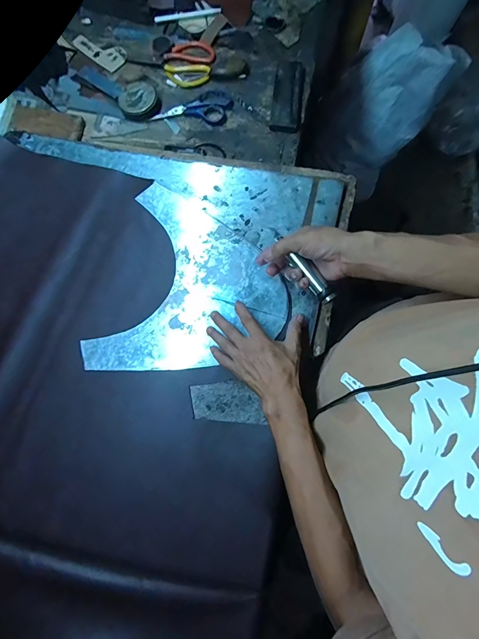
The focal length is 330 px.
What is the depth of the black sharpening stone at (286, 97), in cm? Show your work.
Opposite edges: (291, 61), (283, 132)
Real size ≈ 13.9 cm
Size in the image = √((291 − 283)² + (132 − 61)²) = 71 px
Depth = focal length × real size / size in the image = 330 × 13.9 / 71 = 64.6 cm
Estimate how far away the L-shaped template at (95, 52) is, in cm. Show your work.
Opposite edges: (72, 44), (125, 62)
Real size ≈ 12.0 cm
Size in the image = √((125 − 72)² + (62 − 44)²) = 56 px
Depth = focal length × real size / size in the image = 330 × 12.0 / 56 = 70.7 cm
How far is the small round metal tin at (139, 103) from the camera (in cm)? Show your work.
Opposite edges: (117, 100), (160, 101)
Real size ≈ 8.5 cm
Size in the image = √((160 − 117)² + (101 − 100)²) = 43 px
Depth = focal length × real size / size in the image = 330 × 8.5 / 43 = 65.2 cm
